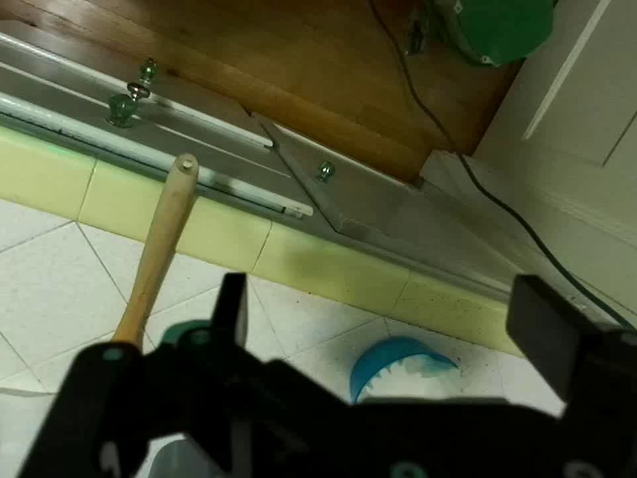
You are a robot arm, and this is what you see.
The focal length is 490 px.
Does point (382,58) lie beyond 700 mm of the camera? True or false? Answer: true
From the camera's viewpoint, is point (184,164) closer in than point (290,96)? True or false? Answer: true
Checking: how far is point (64,51) from my camera right now? In millimeters, please. No need to be exact. Answer: 743 mm
How far away does point (498,263) sit from the point where this was shot? In millimeters, please. No need to be exact. Answer: 779 mm
Estimate the camera's range to point (223,70). In millimeters, please. No need to be exact. Answer: 1189 mm
Would point (89,366) be more than 70 mm from the camera in this shot? True or false? Answer: true
